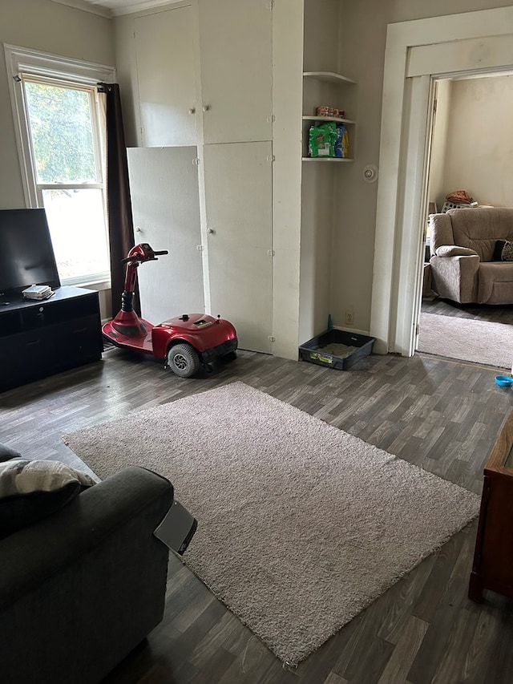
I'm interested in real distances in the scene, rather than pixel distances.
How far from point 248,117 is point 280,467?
2.70m

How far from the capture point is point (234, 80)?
157 inches

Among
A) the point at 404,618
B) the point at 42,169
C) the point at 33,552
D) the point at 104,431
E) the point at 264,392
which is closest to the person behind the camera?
the point at 33,552

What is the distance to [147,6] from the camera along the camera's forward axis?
441cm

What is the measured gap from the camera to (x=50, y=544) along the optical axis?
4.20ft

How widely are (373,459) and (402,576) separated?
2.77 feet

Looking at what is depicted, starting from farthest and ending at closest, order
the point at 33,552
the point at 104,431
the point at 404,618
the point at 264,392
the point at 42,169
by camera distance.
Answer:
the point at 42,169 → the point at 264,392 → the point at 104,431 → the point at 404,618 → the point at 33,552

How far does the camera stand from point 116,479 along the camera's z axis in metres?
1.53

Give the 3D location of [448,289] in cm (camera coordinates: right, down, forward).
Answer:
(215, -59, 584)

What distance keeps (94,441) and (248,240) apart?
207 cm

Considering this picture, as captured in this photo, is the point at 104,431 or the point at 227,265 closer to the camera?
the point at 104,431

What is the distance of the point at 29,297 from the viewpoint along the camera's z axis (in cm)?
391

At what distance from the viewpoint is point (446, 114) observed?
24.1ft

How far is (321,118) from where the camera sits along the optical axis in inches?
150

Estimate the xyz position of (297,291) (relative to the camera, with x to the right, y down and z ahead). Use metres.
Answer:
(0.33, -0.40, 4.16)

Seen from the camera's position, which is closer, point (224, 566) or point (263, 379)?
point (224, 566)

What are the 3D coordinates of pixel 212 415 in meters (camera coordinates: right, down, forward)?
(-0.29, 0.47, 3.35)

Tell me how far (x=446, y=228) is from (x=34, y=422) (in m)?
4.81

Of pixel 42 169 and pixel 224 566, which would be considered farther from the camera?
pixel 42 169

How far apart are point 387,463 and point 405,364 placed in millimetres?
1581

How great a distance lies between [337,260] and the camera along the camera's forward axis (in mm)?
4512

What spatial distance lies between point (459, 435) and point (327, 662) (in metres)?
1.77

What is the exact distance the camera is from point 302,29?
362 cm
